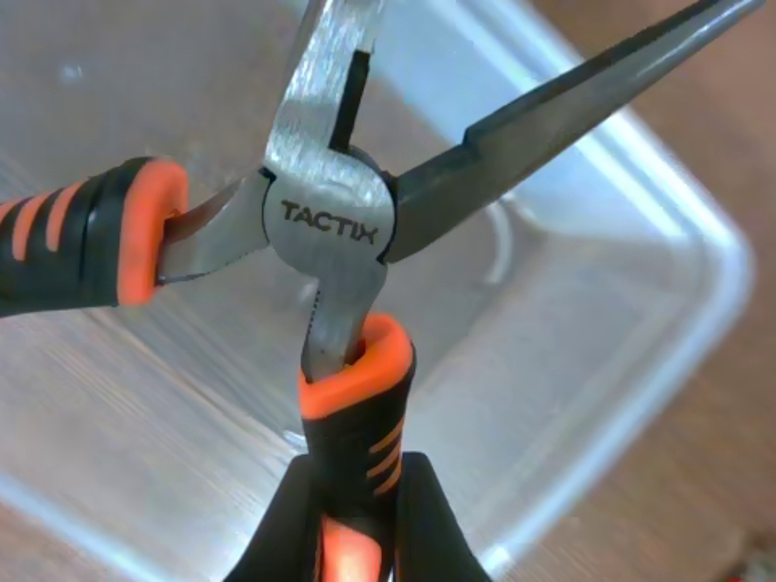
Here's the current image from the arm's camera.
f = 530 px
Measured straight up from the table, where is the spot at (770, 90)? 0.0 centimetres
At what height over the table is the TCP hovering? 15.0 centimetres
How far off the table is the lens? 23.6 centimetres
